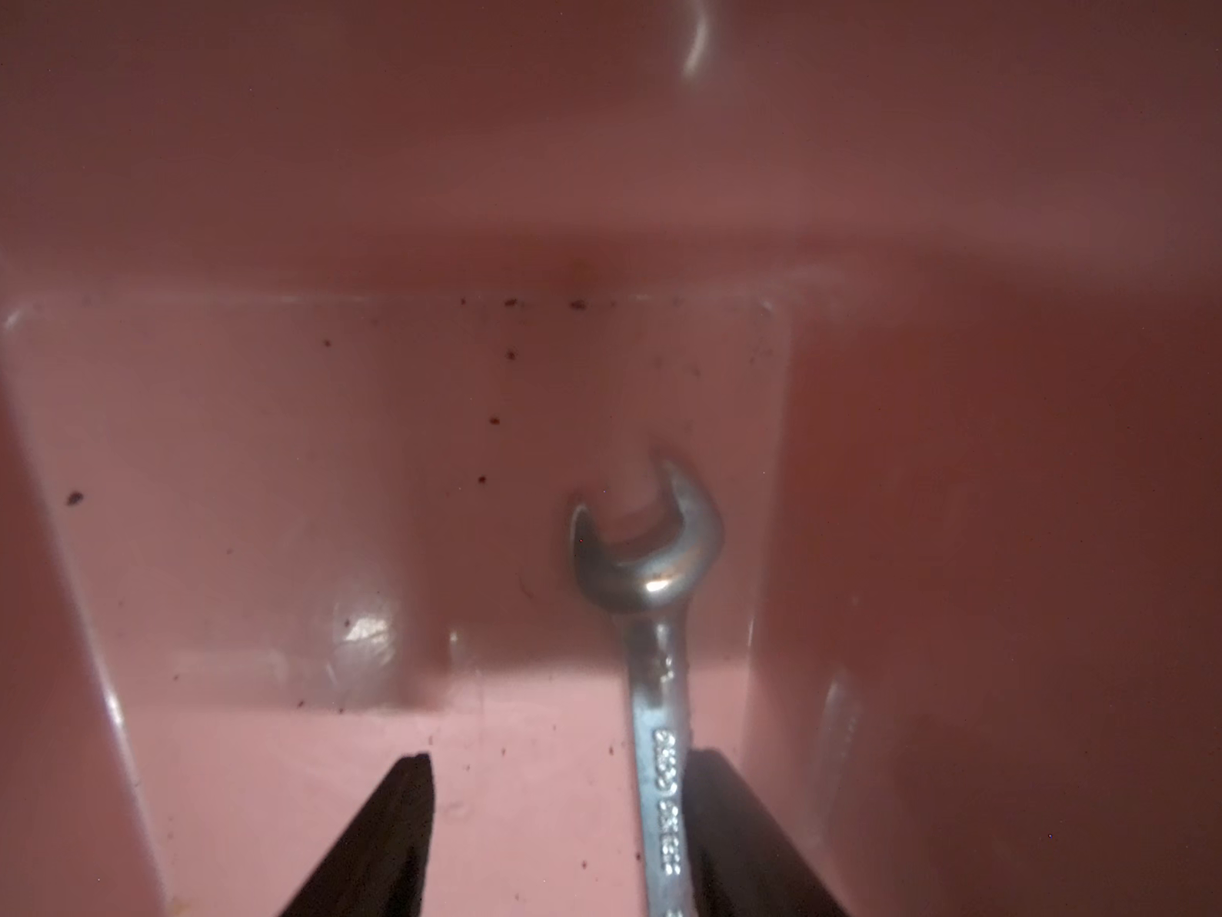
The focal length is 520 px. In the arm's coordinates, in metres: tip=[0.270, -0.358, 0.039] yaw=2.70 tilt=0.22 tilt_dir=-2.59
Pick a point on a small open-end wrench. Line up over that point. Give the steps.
Small open-end wrench: at (637, 578)
Going straight down, the gripper lands at: (555, 683)
Offset right in the image ≈ 0.017 m
Offset up in the image ≈ 0.025 m
Image right, in the arm's axes = (cos(yaw), sin(yaw)) = (cos(2.70), sin(2.70)) = (-0.904, 0.427)
Image up, in the arm's axes = (-sin(yaw), cos(yaw)) = (-0.427, -0.904)
Move = offset right × image right + offset up × image up = 0.017 × (-0.904, 0.427) + 0.025 × (-0.427, -0.904) = (-0.026, -0.015) m
Goal = tip + move = (0.270, -0.358) + (-0.026, -0.015) = (0.244, -0.373) m
Length of the move = √((-0.026)² + (-0.015)²) = 0.030 m
Lined up already (within 0.02 m)? 0.030 ≥ 0.02, so no
